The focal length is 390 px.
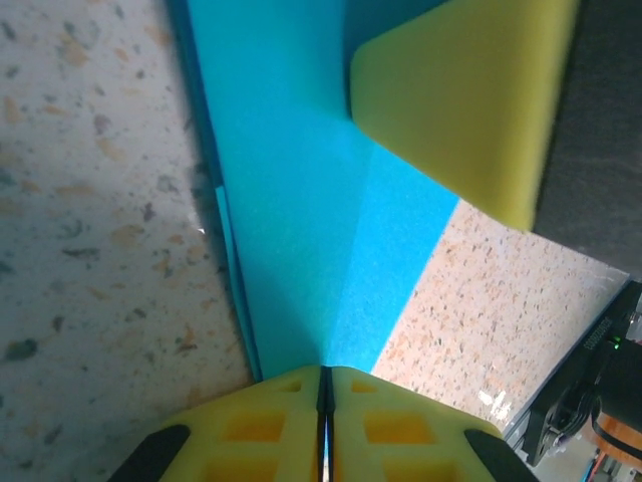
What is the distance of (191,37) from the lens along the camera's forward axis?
55 millimetres

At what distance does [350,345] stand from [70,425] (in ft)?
0.20

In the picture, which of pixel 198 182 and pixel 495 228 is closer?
pixel 198 182

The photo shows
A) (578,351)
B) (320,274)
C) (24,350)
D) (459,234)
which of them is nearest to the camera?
(24,350)

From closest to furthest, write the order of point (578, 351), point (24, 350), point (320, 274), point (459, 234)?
point (24, 350), point (320, 274), point (459, 234), point (578, 351)

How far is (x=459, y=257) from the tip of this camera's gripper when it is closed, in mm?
63

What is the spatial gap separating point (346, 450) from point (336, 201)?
0.153 feet

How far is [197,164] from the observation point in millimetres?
61

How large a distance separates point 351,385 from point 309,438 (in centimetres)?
1.9

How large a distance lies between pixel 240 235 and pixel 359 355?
53 mm

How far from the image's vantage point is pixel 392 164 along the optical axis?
0.298 ft

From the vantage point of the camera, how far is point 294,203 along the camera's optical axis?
2.97 inches

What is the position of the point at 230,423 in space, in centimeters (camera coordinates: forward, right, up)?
(6.6, -1.5, -3.1)

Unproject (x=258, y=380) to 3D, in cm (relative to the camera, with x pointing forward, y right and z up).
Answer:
(8.4, -1.3, -3.0)

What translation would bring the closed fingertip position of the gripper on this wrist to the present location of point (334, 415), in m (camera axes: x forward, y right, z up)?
(-0.027, 0.001, 0.005)

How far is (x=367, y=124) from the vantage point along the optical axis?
2.88 inches

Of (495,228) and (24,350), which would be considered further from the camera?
(495,228)

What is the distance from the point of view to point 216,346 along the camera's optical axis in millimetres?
75

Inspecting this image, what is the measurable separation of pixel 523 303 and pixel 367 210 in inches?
5.21

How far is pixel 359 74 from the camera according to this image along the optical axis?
2.79 inches

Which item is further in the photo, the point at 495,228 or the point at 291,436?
the point at 495,228

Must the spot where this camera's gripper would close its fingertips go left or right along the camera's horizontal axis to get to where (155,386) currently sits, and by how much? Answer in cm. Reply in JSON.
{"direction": "left", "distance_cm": 3.1}

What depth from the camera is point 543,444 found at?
28.1cm

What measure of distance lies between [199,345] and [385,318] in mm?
54

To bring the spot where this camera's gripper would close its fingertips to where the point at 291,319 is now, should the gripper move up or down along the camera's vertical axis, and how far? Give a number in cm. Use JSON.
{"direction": "up", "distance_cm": 1.7}

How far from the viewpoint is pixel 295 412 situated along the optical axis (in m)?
0.07

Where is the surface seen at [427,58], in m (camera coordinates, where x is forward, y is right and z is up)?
(0.058, 0.016, 0.027)
